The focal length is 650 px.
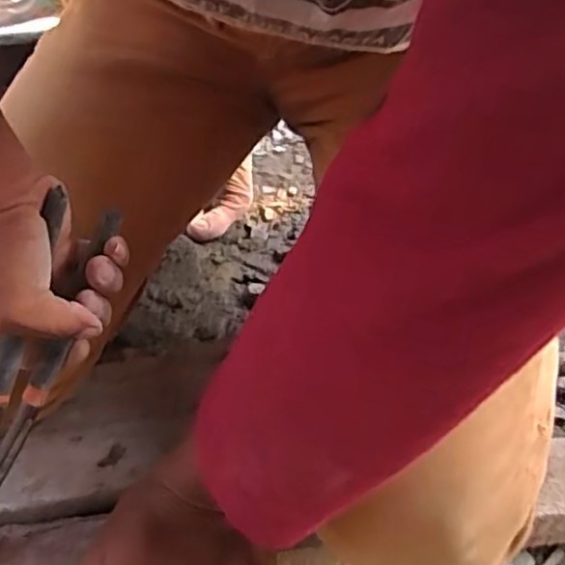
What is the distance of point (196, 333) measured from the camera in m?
0.625

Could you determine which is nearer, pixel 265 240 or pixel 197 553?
pixel 197 553

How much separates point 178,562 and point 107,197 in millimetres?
223

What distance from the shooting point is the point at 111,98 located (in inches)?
17.44

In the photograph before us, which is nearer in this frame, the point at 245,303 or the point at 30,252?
the point at 30,252

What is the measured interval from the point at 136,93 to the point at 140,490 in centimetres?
26.5

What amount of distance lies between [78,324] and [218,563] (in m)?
0.156

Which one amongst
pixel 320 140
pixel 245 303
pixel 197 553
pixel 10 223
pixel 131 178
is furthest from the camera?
pixel 245 303

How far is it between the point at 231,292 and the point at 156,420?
209 mm

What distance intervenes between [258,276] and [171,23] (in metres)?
0.305

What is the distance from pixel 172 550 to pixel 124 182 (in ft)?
0.746

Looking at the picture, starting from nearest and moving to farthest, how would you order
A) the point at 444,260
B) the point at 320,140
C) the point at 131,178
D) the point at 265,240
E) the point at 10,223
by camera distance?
the point at 444,260, the point at 10,223, the point at 131,178, the point at 320,140, the point at 265,240

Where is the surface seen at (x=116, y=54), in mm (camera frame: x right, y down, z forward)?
(-122, -167, 455)

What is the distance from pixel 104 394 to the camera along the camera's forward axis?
517 mm

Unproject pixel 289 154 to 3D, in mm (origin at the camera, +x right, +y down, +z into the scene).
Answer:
(9, -172, 860)

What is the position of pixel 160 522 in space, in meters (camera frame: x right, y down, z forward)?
(-0.071, 0.138, 0.389)

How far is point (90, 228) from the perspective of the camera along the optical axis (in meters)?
0.415

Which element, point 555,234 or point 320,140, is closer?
point 555,234

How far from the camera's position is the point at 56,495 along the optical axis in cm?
44.3

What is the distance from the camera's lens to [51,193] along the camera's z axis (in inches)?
14.15

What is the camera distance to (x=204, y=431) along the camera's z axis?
34.9 cm

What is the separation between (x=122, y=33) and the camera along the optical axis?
46.2cm

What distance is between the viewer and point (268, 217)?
77.0 cm
